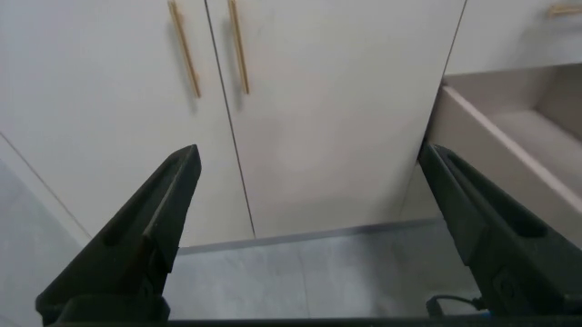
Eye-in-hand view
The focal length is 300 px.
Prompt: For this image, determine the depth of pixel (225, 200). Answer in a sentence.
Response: Seen from the camera, pixel (225, 200) lies at a depth of 70 centimeters.

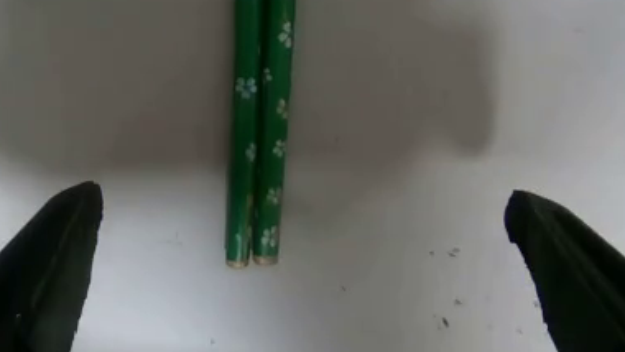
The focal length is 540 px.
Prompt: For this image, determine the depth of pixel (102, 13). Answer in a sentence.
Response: Seen from the camera, pixel (102, 13) lies at a depth of 13 centimeters.

